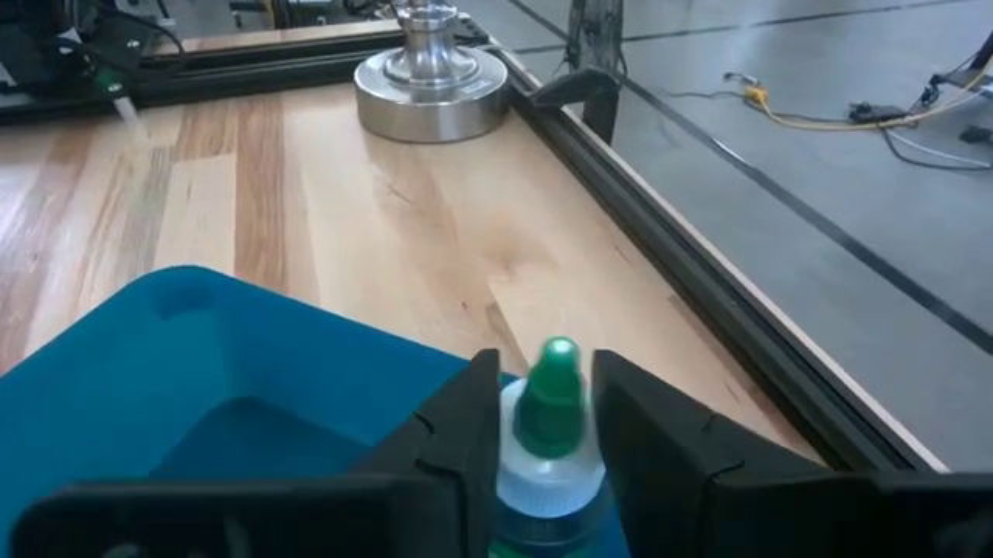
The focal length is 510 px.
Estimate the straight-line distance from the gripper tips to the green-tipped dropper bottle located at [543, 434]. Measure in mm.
22 mm
